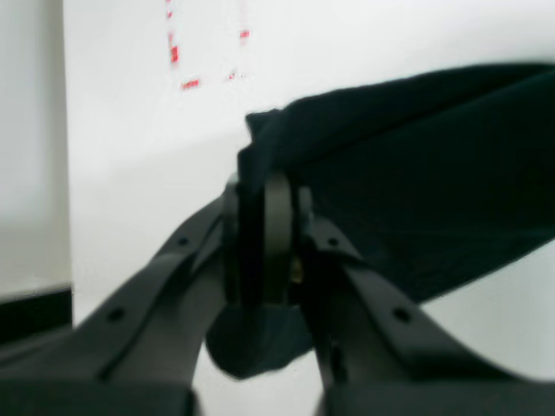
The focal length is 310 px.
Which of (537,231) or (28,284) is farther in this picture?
(28,284)

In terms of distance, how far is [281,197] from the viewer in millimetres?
97

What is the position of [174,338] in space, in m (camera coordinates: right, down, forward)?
(-0.024, 0.031, 0.072)

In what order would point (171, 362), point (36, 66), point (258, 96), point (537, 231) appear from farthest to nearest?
1. point (36, 66)
2. point (258, 96)
3. point (537, 231)
4. point (171, 362)

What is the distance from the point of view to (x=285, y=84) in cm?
27.0

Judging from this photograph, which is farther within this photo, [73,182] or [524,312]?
[73,182]

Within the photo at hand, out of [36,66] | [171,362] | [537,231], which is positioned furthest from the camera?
[36,66]

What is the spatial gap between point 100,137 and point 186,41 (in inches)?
5.43

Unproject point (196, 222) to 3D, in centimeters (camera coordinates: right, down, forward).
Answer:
(-2.5, 0.5, 9.7)

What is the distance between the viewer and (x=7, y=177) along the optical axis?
0.425m

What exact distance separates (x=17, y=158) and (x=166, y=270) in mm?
507

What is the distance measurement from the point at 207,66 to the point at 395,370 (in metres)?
0.306

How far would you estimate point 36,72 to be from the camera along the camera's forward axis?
444 millimetres

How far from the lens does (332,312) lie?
0.082m

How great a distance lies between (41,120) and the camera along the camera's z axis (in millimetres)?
452

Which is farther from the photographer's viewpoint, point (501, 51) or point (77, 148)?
point (77, 148)

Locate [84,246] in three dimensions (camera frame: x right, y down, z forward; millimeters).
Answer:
(-205, 41, 322)

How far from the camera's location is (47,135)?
457 mm

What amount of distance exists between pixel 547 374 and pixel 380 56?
24.4 cm

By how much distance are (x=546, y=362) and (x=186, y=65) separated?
14.49 inches

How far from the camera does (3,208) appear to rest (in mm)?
423

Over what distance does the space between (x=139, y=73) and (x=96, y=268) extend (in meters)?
0.209

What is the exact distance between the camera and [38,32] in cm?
44.4
